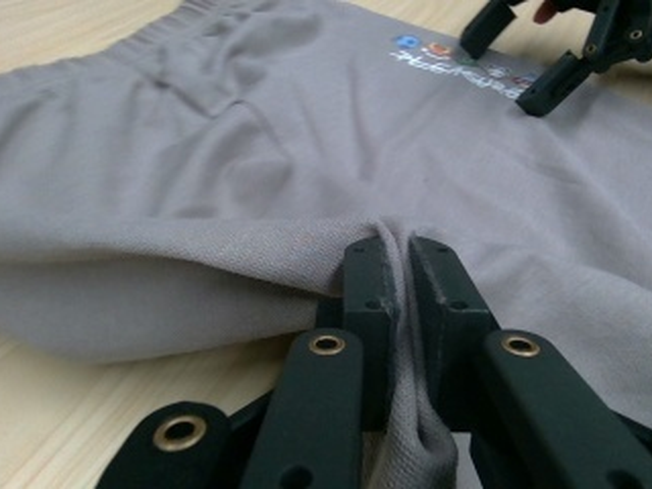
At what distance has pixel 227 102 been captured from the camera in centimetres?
26.7

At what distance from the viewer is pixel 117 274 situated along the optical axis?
5.64 inches

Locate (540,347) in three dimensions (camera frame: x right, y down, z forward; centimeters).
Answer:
(3.4, 1.6, 6.8)

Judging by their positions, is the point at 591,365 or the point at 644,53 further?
the point at 644,53

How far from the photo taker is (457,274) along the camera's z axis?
8.7cm

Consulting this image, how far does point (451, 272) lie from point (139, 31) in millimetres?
322

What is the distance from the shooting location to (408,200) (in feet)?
0.725

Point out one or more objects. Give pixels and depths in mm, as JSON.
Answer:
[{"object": "cloth", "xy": [233, 172], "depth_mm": 226}]

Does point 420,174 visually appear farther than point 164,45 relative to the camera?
No

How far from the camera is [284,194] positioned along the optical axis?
218mm

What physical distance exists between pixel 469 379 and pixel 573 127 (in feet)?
0.824

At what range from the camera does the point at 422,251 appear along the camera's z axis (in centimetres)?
9.7

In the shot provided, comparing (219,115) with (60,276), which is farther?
(219,115)

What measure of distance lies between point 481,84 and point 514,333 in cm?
26.8

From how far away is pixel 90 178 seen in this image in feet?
0.723

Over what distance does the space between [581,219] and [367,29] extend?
0.223 m

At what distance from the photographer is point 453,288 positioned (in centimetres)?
8.1

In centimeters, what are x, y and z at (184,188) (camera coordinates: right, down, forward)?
(-6.7, -2.7, 21.7)
